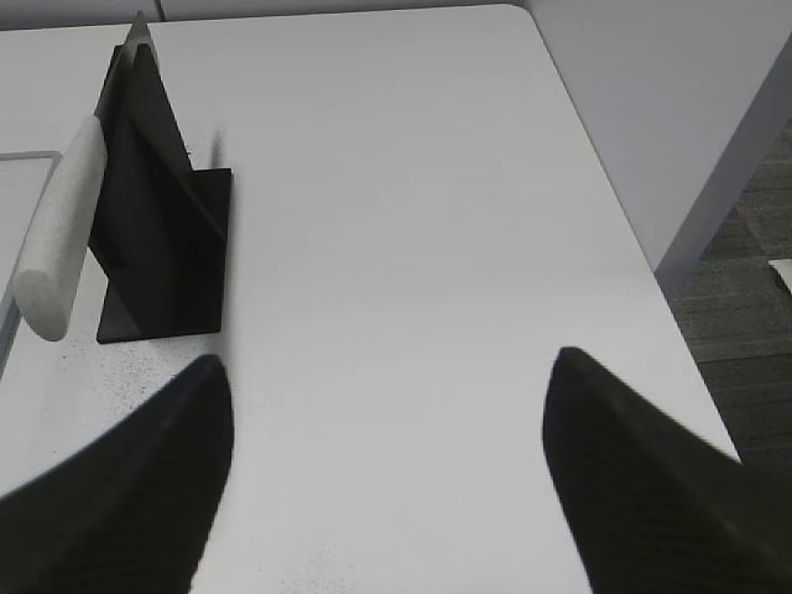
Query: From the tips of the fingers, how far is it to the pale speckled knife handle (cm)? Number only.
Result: 20.8
